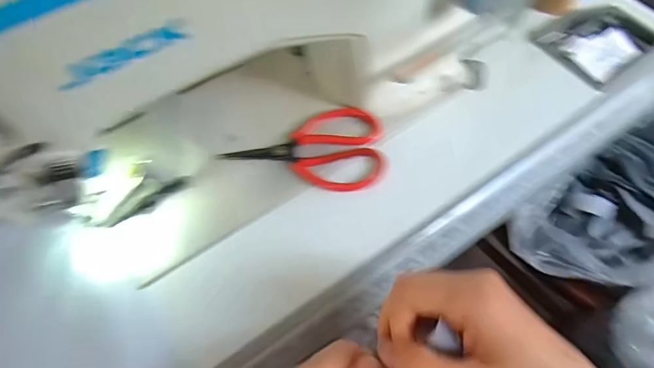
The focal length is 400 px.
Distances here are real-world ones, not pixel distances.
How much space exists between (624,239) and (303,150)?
48.0 cm

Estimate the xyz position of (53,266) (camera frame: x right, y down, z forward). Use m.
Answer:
(-0.239, 0.072, 0.346)

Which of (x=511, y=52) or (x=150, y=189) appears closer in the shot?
(x=150, y=189)

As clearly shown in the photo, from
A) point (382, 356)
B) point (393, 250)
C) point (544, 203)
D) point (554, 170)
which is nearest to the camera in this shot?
point (382, 356)

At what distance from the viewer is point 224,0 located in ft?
0.847

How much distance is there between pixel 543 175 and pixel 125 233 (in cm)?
40.6

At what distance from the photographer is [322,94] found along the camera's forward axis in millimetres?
435

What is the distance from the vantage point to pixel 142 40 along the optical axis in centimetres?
22.1

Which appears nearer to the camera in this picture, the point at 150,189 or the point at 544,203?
the point at 150,189

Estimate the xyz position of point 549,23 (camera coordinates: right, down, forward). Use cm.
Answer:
(25.6, -18.4, 45.5)

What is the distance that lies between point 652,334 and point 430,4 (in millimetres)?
517

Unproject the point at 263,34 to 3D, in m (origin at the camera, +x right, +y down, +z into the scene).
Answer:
(-0.047, -0.110, 0.291)

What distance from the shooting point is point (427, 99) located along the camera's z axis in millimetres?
421

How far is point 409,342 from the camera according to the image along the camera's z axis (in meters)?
0.236

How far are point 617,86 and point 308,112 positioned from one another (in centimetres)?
32.3

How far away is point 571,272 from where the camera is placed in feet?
1.649

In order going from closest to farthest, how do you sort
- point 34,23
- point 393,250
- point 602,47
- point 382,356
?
point 34,23, point 382,356, point 393,250, point 602,47

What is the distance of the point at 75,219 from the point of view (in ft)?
1.188

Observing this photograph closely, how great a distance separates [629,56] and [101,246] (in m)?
0.571

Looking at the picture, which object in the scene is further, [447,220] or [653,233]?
[653,233]

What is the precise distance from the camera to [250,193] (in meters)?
0.381

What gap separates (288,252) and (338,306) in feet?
0.233

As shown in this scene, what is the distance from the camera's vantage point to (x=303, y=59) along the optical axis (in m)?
0.443
